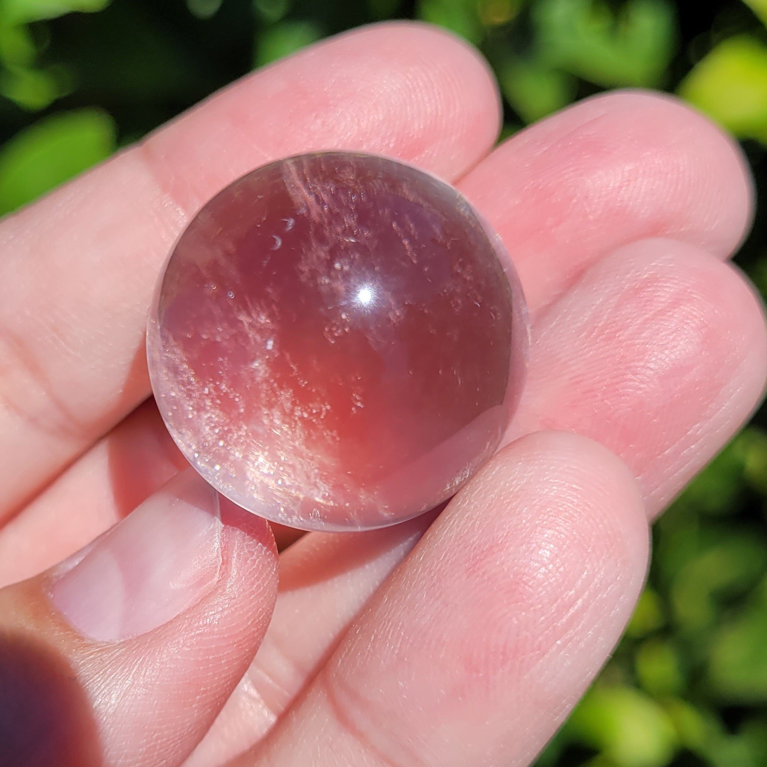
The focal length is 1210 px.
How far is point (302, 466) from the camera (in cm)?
11.2
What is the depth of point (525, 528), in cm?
11.4
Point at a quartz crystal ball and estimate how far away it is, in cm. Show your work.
Location: (337, 342)
Edge pixels: (245, 508), (433, 176)
Span in the image = √((433 − 245)² + (508 − 176)²) = 382 px
Physical span ≈ 3.5 cm
Distance from the camera = focal length × physical span / span in the image = 1210 × 3.5 / 382 = 11.1 cm
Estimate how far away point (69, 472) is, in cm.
13.7
